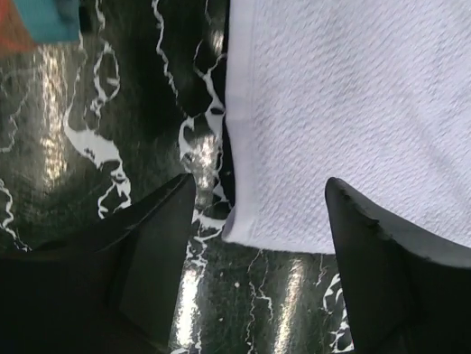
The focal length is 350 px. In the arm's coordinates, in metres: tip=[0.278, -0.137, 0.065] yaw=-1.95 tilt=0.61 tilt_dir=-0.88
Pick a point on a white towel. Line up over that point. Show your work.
White towel: pixel (391, 56)
Spot straight below the gripper: (230, 145)
Error right in the picture ~ 0.099 m
Error up in the picture ~ 0.047 m
Picture right, in the arm's axes = (cos(yaw), sin(yaw)) = (cos(-1.95), sin(-1.95)) = (-0.370, -0.929)
Picture up, in the arm's axes = (-sin(yaw), cos(yaw)) = (0.929, -0.370)
Move = error right * picture right + error up * picture up = 0.099 * (-0.370, -0.929) + 0.047 * (0.929, -0.370) = (0.007, -0.109) m
Goal = tip + move = (0.278, -0.137) + (0.007, -0.109) = (0.285, -0.246) m
Distance to move = sqrt(0.007**2 + (-0.109)**2) = 0.109 m
Lined up before moving (within 0.02 m)? 0.109 >= 0.02, so no
